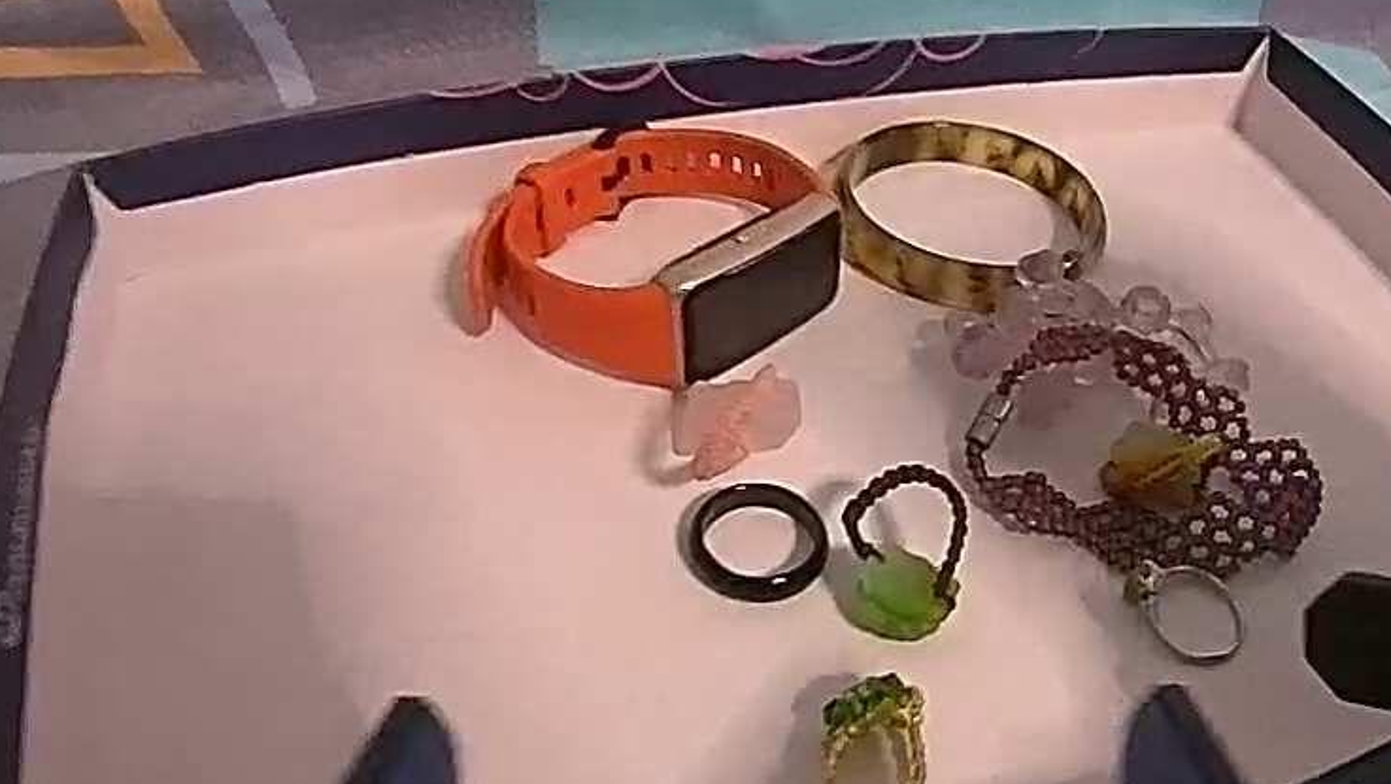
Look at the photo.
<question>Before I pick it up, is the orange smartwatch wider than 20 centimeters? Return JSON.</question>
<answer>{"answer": false}</answer>
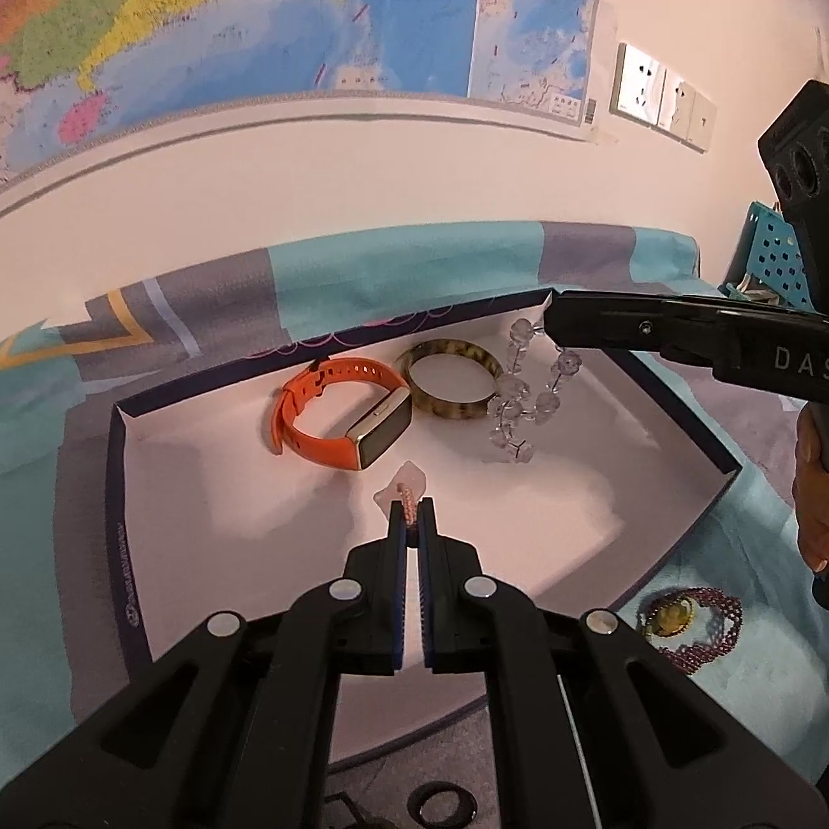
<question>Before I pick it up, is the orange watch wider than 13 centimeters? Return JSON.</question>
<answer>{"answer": false}</answer>
